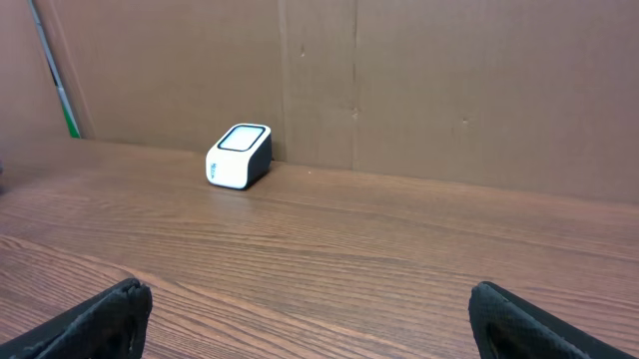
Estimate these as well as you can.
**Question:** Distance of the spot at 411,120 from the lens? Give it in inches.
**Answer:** 22.8 inches from the camera.

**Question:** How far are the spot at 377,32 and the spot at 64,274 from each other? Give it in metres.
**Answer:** Roughly 0.563 metres.

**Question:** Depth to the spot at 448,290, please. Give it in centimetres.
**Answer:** Somewhere near 35.1 centimetres.

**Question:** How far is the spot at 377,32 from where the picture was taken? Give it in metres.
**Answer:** I'd say 0.538 metres.

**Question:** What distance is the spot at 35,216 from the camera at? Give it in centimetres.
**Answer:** Its depth is about 51.2 centimetres.

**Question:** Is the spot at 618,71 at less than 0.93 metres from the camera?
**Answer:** yes

